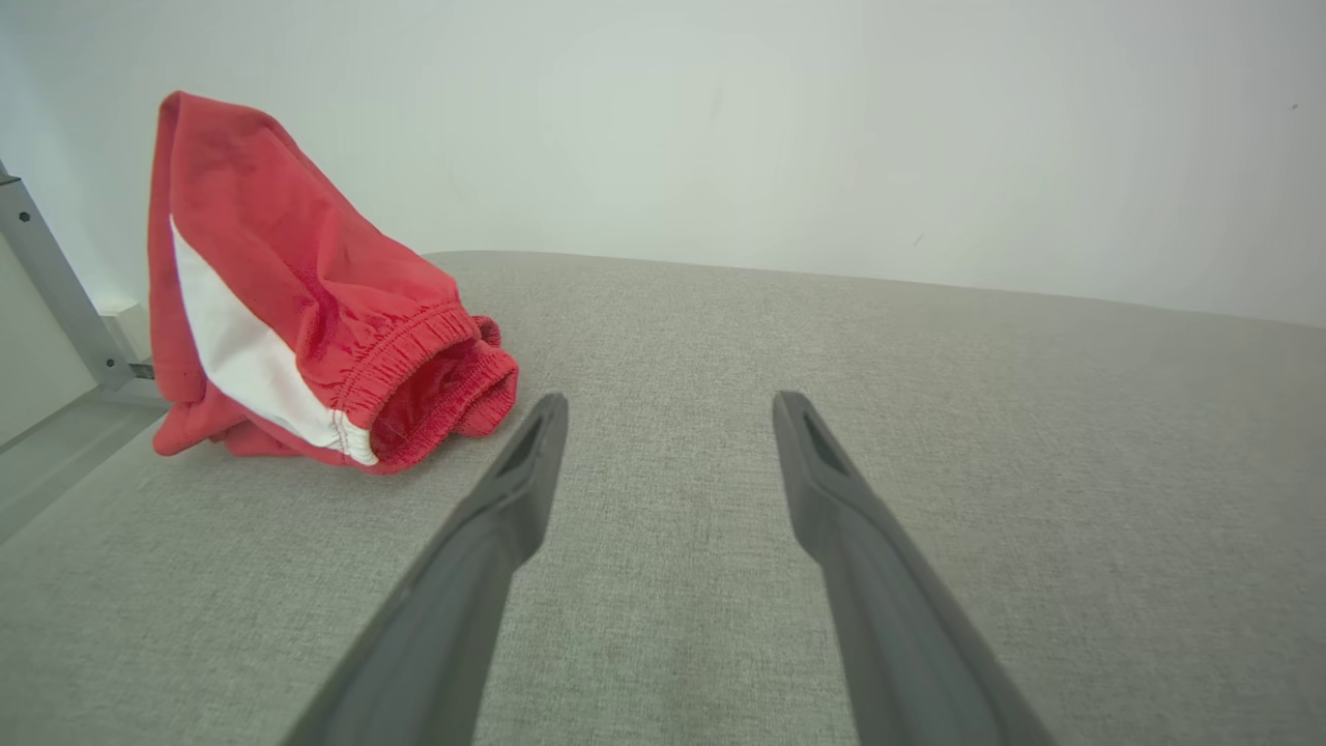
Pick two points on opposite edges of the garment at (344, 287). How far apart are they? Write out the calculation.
Actual span: about 13.8 cm
Edges: (149, 271), (460, 298)
Span in the image = sqrt((460 - 149)^2 + (298 - 271)^2) = 312 px
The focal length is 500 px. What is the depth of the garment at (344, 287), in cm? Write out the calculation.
Depth = focal length * actual span / span in the image = 500 * 13.8 / 312 = 22.1 cm
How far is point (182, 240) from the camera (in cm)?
19.2
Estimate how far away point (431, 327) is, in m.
0.216
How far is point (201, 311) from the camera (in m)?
0.196
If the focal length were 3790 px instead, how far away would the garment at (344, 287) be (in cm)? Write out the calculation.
Depth = focal length * actual span / span in the image = 3790 * 13.8 / 312 = 167.6 cm
